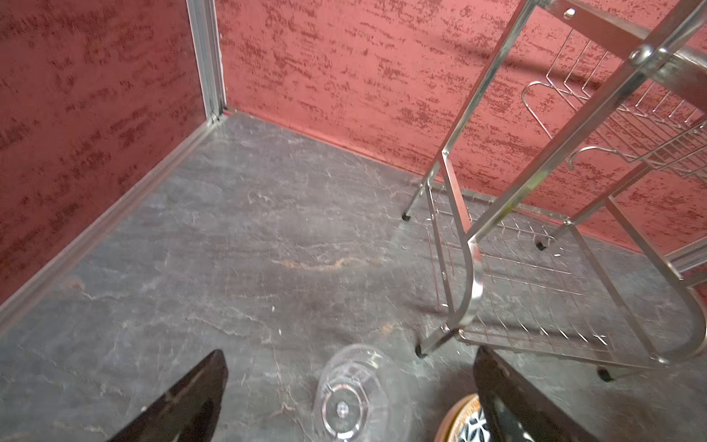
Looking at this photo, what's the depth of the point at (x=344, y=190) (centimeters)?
Approx. 49.4 cm.

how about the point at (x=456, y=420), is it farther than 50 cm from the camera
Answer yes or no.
No.

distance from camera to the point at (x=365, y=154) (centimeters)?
Approx. 61.2 cm.

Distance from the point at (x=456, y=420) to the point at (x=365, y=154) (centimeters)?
Approx. 50.0 cm.

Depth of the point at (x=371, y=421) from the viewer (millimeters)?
Approx. 283 mm.

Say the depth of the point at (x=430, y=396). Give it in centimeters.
Approx. 31.4 cm.

